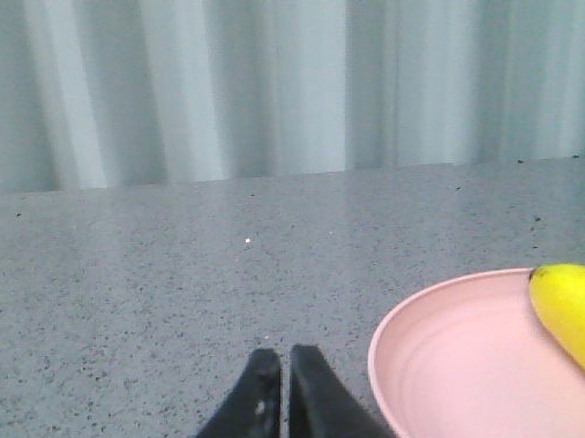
How far the fingers are from the pink plate @ (481,394)? Report lengths in cm. Tell me briefly. -> Looks like 20.3cm.
